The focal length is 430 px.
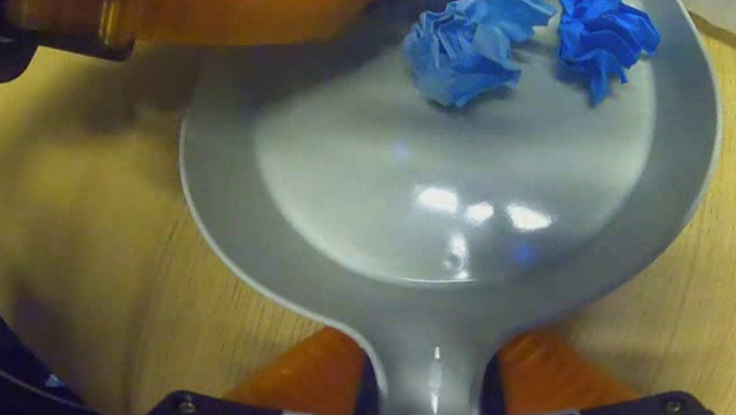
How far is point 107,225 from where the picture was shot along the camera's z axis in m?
0.22

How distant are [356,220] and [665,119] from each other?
0.13 meters

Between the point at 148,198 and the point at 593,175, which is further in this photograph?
the point at 148,198

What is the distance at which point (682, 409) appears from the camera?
2.44 inches

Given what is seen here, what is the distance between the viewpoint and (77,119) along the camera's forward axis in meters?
0.25

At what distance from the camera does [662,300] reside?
12.8 centimetres

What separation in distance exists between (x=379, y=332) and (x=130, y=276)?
158mm

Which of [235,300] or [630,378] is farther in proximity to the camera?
[235,300]

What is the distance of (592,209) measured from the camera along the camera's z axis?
138 mm

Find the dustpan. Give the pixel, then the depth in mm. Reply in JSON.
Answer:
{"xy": [443, 172], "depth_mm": 156}

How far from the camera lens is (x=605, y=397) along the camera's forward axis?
0.08 m

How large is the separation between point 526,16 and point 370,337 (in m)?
0.14

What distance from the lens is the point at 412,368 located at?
0.384 ft

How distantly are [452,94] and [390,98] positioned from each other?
27mm

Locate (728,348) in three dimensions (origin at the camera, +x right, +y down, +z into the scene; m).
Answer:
(0.134, 0.074, 0.113)

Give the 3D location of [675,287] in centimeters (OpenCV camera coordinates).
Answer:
(11.2, 4.1, 12.6)

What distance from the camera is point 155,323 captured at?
0.661 feet

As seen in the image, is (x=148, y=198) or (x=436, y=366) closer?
(x=436, y=366)
